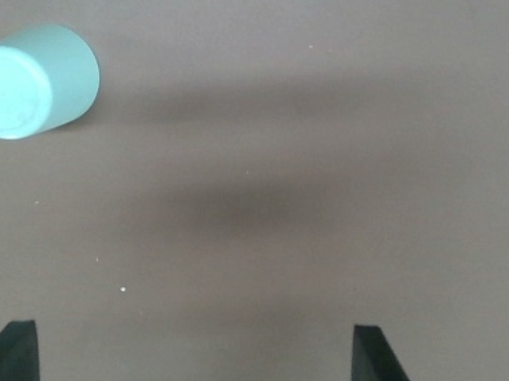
### Robot self-check: advance 400 millimeters in gripper direction; still short of the light blue cup @ x=28, y=84? Format: JSON
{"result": false}

### In the photo, does the light blue cup @ x=28, y=84 appear to the left of the hand? Format: JSON
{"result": true}

### in gripper frame, up/down to the light blue cup @ x=28, y=84 in mm? Format: JSON Positive means up.
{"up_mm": 76}

